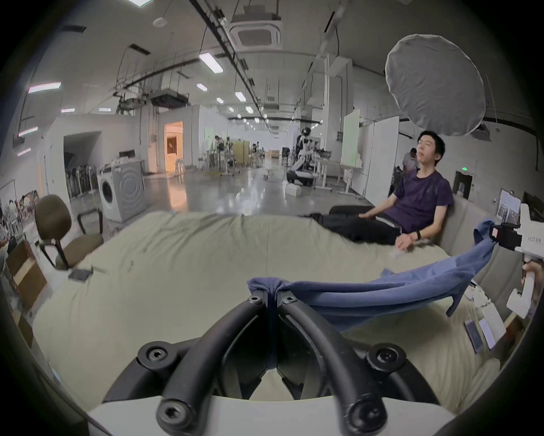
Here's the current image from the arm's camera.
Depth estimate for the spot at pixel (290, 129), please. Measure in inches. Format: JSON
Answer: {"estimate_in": 246.9}
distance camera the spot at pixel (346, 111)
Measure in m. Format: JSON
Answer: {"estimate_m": 4.659}
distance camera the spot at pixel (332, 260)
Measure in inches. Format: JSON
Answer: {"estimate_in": 24.0}
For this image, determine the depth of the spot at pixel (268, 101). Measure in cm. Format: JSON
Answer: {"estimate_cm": 613.5}
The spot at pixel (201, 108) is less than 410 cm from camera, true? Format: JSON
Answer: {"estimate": false}
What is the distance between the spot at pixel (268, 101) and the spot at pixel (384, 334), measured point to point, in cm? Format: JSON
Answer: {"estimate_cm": 816.7}
